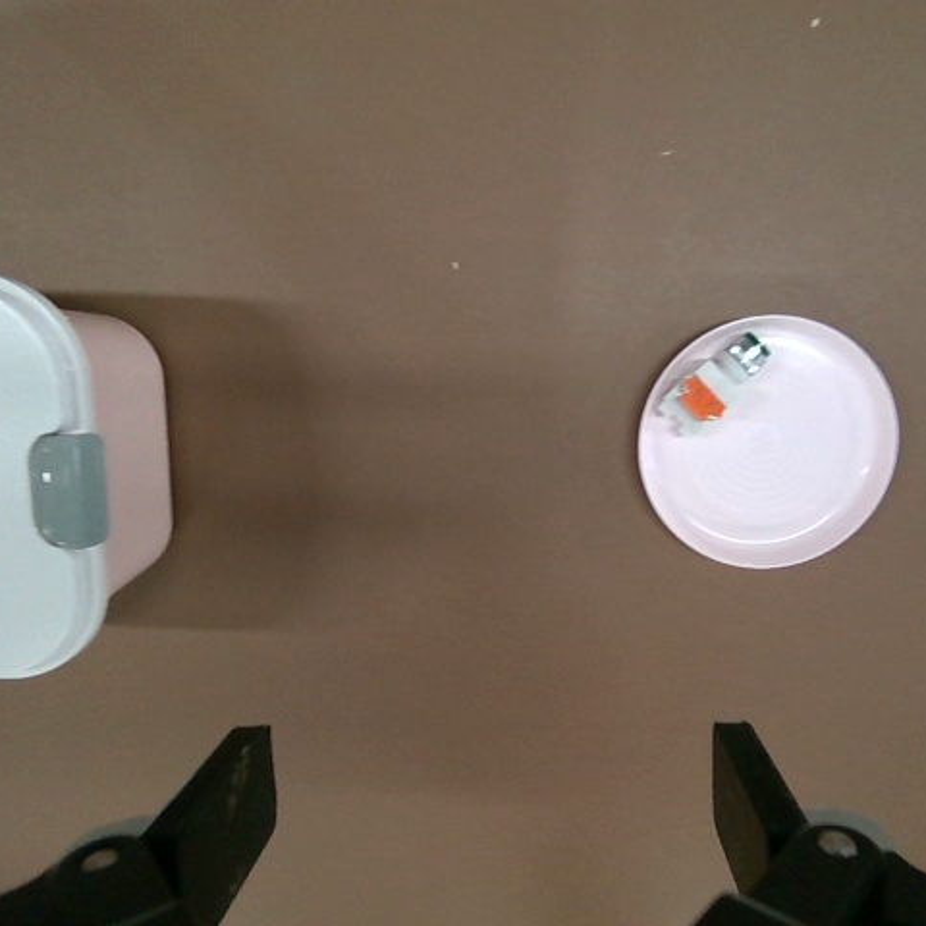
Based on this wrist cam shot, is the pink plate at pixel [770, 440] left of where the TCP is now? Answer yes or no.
No
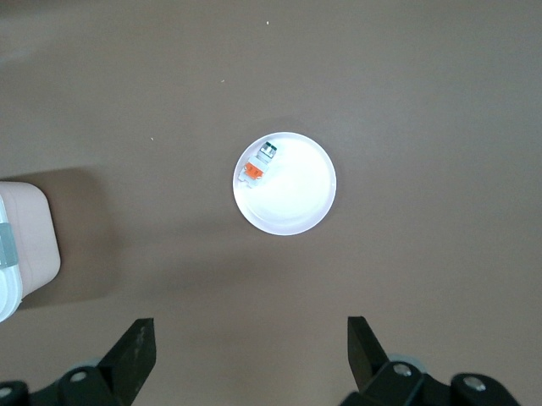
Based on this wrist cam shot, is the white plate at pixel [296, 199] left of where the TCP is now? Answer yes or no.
No
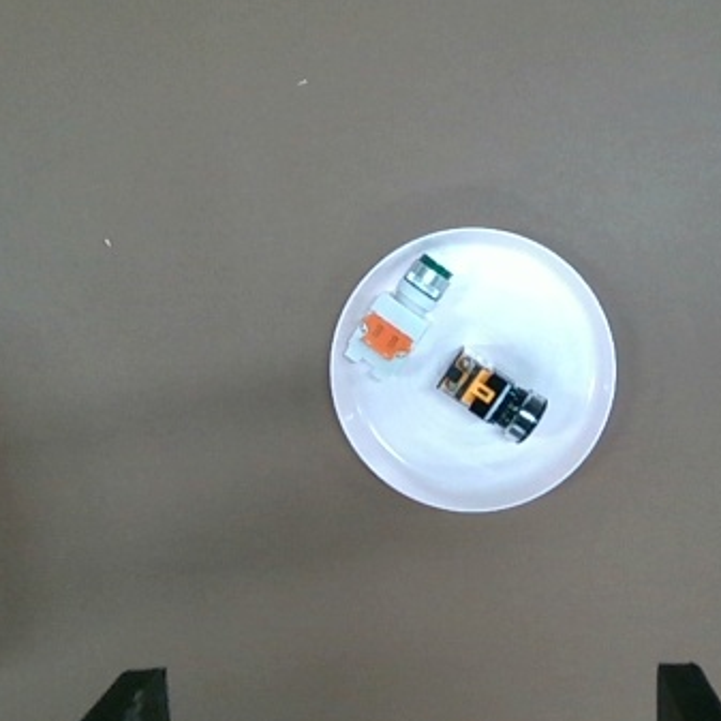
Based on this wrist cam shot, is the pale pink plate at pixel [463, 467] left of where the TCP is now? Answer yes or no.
No
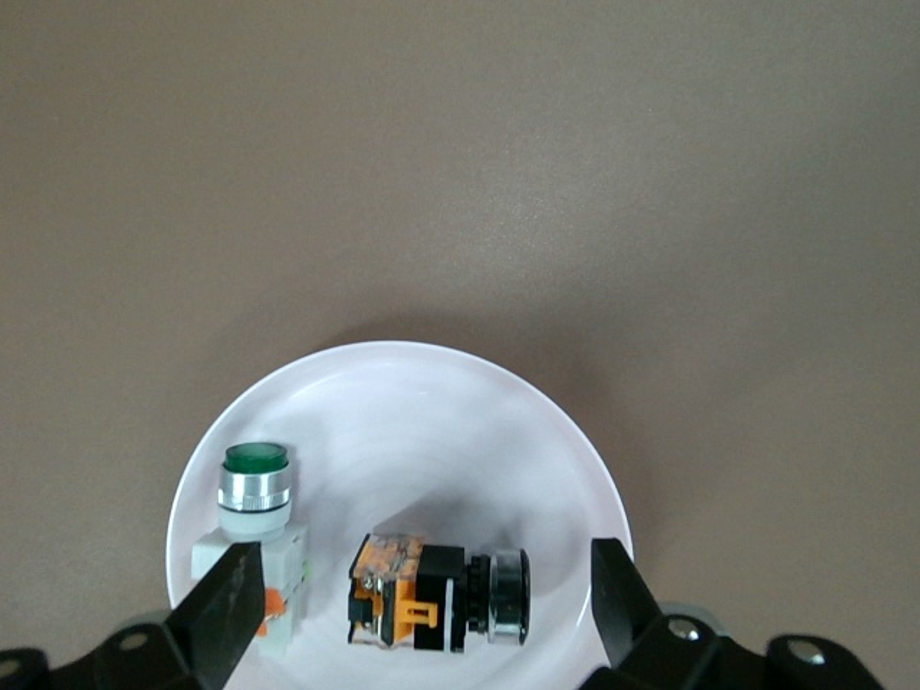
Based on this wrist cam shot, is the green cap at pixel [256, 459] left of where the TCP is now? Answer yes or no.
Yes
